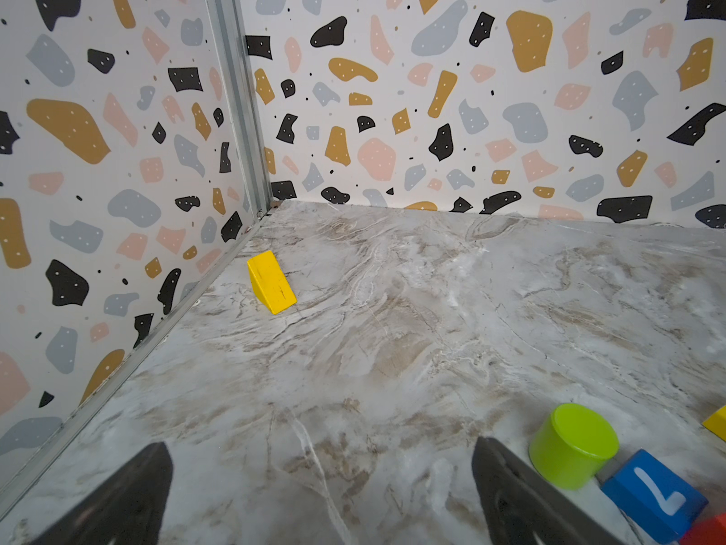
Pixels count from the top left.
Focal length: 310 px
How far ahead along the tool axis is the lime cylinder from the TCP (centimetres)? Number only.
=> 4.5
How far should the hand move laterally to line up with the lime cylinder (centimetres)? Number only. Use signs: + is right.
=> +13.2
